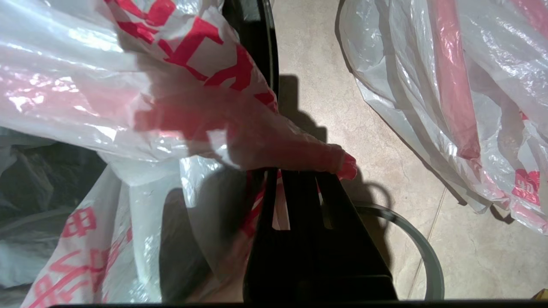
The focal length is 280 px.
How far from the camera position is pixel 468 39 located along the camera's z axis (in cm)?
25.5

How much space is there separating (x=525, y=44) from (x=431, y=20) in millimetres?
91

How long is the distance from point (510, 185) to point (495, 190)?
3.3 centimetres

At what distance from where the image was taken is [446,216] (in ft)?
1.281

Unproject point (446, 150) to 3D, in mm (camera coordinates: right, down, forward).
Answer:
(179, -4, 287)

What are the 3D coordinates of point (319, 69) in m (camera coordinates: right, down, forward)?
(0.059, -0.115, 0.370)

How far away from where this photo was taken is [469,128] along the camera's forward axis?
0.250 m

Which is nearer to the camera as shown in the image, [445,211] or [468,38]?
[468,38]

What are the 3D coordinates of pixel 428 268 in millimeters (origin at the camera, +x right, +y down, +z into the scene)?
(221, 165, 395)

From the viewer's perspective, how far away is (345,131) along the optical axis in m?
0.378

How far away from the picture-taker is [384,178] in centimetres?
38.5

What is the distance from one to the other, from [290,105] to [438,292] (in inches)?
13.52

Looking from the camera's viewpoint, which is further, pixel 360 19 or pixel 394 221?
pixel 394 221

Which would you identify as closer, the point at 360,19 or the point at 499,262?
the point at 360,19

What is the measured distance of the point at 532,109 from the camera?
253 mm

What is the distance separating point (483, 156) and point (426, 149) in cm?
5.8

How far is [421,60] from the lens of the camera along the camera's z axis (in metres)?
0.259

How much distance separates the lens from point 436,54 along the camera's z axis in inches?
9.58

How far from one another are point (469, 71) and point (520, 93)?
2.02 inches

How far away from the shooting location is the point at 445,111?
0.261m

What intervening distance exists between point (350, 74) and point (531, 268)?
0.386 meters
